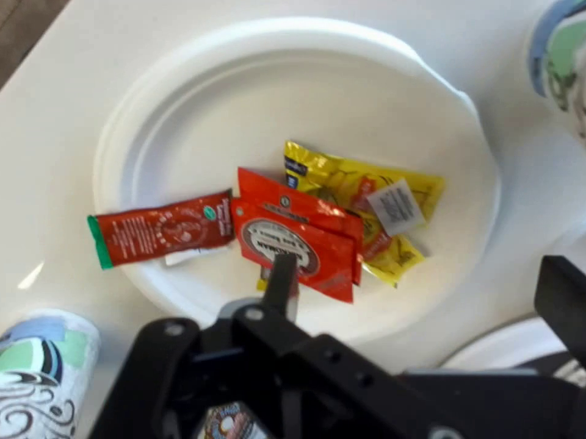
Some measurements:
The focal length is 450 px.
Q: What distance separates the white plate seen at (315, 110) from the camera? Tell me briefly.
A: It's about 241 millimetres away.
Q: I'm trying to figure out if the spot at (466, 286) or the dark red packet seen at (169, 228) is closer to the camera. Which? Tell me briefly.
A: It's the dark red packet seen at (169, 228).
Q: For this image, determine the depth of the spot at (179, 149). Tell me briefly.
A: About 251 millimetres from the camera.
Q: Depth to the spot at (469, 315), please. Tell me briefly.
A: Approximately 334 millimetres.
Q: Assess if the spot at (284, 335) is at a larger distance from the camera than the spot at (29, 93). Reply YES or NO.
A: NO
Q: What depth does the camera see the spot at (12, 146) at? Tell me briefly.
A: Roughly 257 millimetres.
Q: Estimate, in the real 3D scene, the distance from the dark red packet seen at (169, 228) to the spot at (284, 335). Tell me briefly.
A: Just about 174 millimetres.
